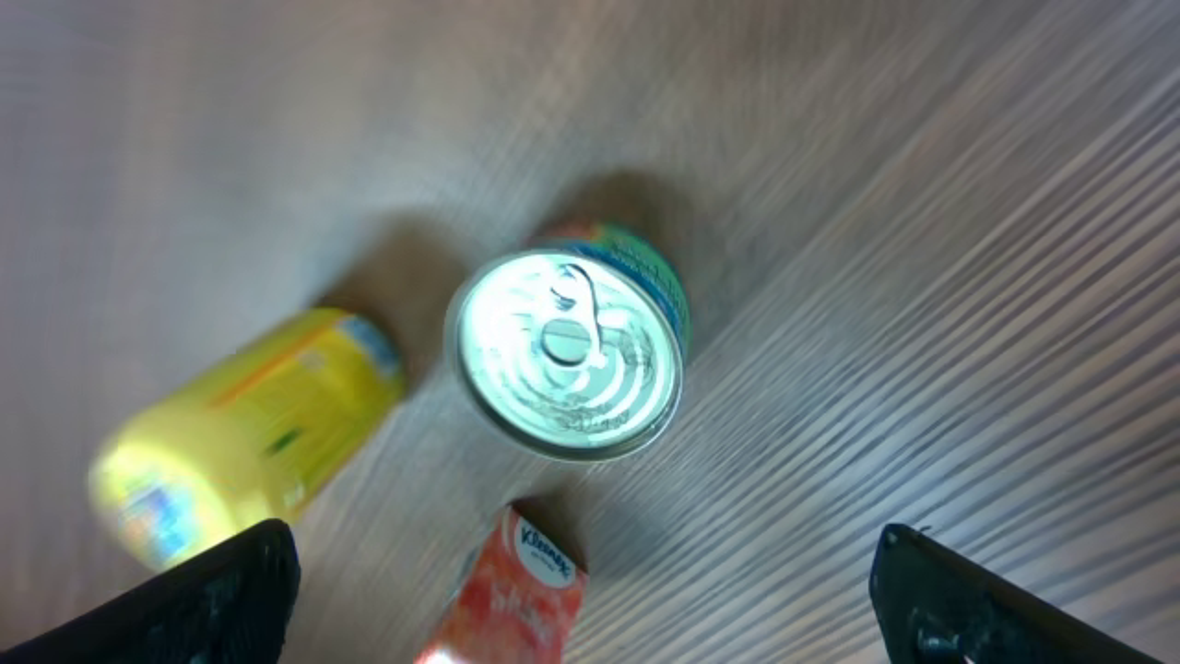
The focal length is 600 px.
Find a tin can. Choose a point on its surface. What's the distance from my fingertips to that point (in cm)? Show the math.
Where the fingertips would meet: pixel (583, 549), depth ≈ 9.5 cm
Tin can: pixel (218, 462), depth ≈ 16.9 cm
Forward = object depth - fingertip depth = 16.9 - 9.5 = 7.4 cm
Right of the fingertips ≈ -10.4 cm
Down from the fingertips ≈ 0.3 cm
Total distance = √(forward² + right² + down²) = √(7.4² + (-10.4)² + 0.3²) = 12.8 cm
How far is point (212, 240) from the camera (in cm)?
24.5
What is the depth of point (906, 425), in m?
0.199
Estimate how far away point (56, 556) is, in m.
0.417
